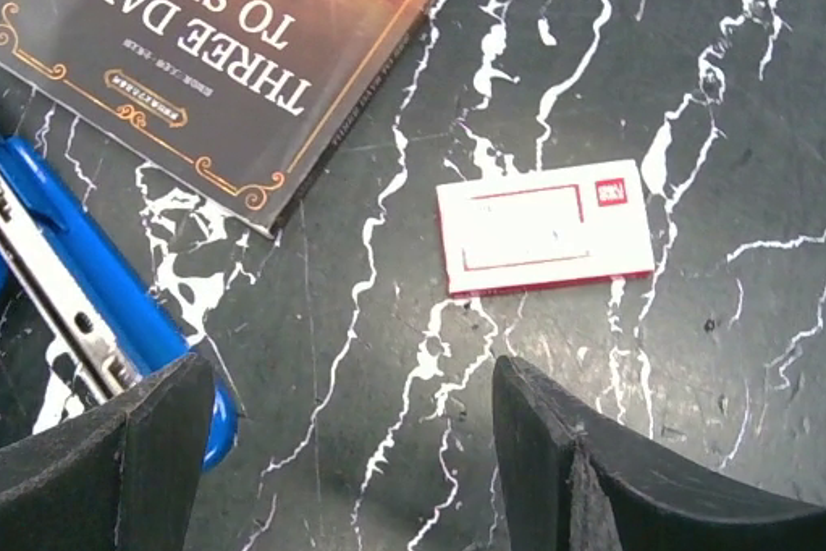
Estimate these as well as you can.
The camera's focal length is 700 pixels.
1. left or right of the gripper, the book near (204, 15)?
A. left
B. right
A
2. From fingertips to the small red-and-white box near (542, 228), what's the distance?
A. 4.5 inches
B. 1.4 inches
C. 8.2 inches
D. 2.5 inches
A
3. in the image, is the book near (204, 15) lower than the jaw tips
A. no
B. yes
A
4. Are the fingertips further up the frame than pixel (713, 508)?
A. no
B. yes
B
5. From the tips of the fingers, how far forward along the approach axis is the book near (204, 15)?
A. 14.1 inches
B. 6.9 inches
B
